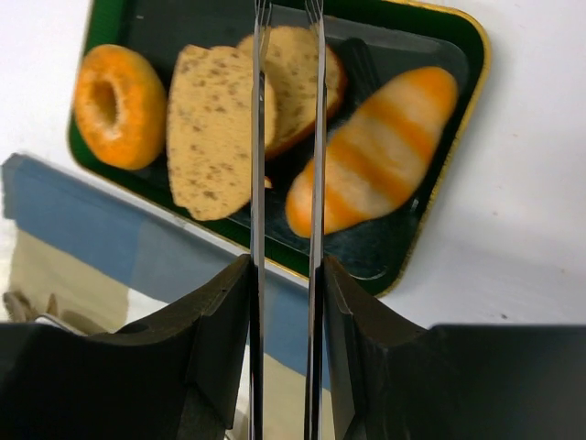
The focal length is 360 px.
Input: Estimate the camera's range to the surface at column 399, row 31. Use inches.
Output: 8.9
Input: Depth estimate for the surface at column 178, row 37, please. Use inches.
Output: 11.3
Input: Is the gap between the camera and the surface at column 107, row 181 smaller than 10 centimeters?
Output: Nope.
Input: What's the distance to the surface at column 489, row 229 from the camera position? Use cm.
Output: 21.8
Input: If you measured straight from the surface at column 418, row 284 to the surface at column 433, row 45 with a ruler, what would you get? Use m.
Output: 0.151
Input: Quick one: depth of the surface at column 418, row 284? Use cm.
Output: 23.7
